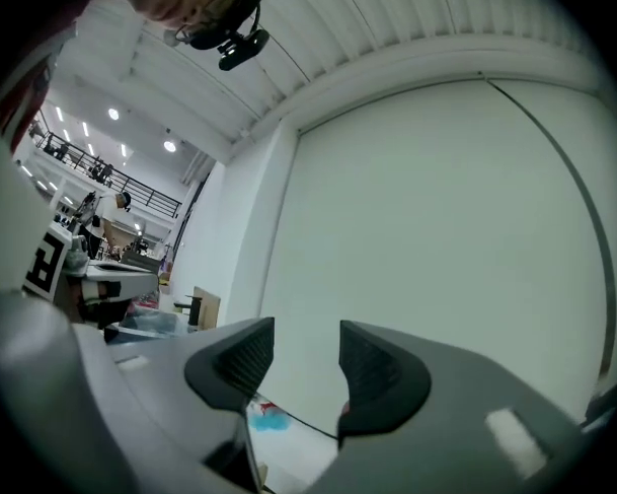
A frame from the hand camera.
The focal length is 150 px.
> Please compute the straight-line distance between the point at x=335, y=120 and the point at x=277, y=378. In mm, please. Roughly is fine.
1830 mm
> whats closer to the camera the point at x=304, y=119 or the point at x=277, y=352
The point at x=277, y=352
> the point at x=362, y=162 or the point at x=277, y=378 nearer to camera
The point at x=277, y=378
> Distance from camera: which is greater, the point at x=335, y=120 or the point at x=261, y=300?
The point at x=335, y=120
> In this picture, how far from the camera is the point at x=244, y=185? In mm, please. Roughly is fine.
1126 mm
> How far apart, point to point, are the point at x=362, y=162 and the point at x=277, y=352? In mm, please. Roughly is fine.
1101 mm
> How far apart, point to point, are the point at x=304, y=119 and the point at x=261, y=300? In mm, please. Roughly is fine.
1589 mm
